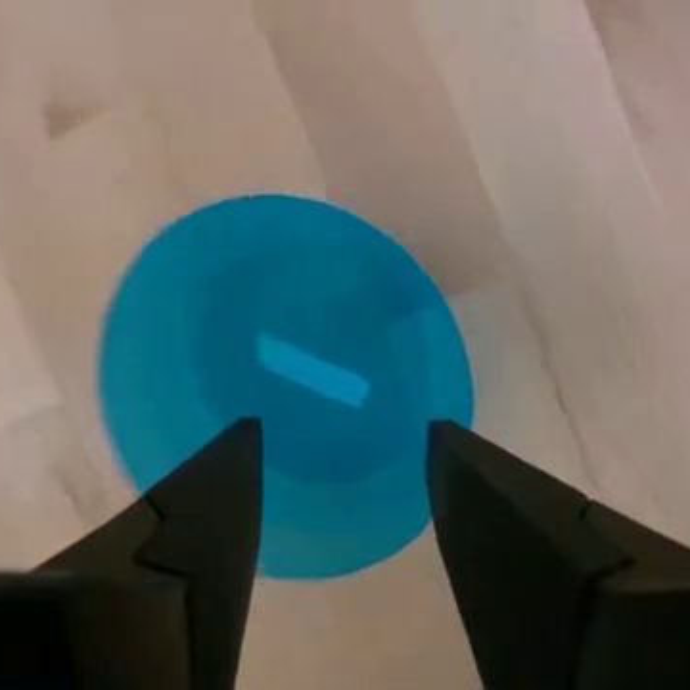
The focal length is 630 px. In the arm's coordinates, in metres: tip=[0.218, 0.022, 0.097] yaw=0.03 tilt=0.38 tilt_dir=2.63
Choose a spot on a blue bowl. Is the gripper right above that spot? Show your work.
Blue bowl: pixel (347, 322)
Spot straight below the gripper: (423, 357)
Gap right in the picture ≈ -0.025 m
Gap up in the picture ≈ 0.010 m
Picture right, in the arm's axes = (cos(yaw), sin(yaw)) = (cos(0.03), sin(0.03)) = (1.000, 0.030)
Picture up, in the arm's axes = (-sin(yaw), cos(yaw)) = (-0.030, 1.000)
Move = gap right × picture right + gap up × picture up = -0.025 × (1.000, 0.030) + 0.010 × (-0.030, 1.000) = (-0.025, 0.009) m
Target = tip + move = (0.218, 0.022) + (-0.025, 0.009) = (0.193, 0.031) m
Length of the move = √((-0.025)² + 0.009²) = 0.027 m
Lined up (within 0.02 m)? 0.027 ≥ 0.02, so no
